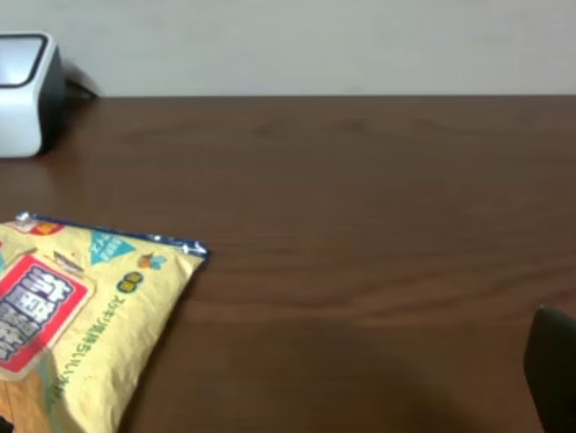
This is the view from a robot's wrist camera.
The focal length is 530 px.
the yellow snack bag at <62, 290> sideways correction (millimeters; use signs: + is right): -101
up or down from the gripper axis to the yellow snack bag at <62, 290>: down
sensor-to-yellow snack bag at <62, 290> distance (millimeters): 291
